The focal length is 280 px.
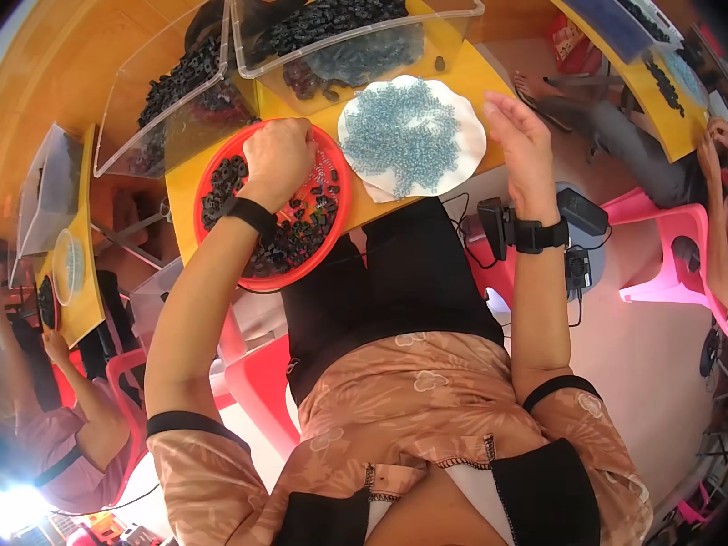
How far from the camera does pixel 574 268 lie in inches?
17.28

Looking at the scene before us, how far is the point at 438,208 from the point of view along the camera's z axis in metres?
0.449

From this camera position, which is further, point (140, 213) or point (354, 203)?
point (140, 213)

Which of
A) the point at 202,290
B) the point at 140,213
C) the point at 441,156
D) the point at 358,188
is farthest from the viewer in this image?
the point at 140,213

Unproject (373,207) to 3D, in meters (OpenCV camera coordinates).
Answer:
(0.013, -0.085, 0.359)

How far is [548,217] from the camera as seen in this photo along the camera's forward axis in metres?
0.227

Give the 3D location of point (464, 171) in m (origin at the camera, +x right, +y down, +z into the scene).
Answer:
(0.124, -0.125, 0.317)

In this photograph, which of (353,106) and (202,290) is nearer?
(202,290)

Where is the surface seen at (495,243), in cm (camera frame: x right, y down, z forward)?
(15.1, -3.4, 29.8)

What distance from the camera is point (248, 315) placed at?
0.890 meters

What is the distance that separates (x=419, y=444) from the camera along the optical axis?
195mm

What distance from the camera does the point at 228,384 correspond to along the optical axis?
1.278 ft

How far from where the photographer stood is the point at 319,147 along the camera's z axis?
35.6cm

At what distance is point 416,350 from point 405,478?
16.6cm

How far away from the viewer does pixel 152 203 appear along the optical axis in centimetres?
96.5

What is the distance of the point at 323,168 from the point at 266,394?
350 millimetres

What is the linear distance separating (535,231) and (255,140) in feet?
1.010

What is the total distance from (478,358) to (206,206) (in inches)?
16.90

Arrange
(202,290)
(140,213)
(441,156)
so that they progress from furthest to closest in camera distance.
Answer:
(140,213)
(441,156)
(202,290)

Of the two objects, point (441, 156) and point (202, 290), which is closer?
point (202, 290)

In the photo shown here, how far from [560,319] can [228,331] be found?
2.333ft

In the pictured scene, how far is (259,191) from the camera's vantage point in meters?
0.259

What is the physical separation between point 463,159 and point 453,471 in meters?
0.335
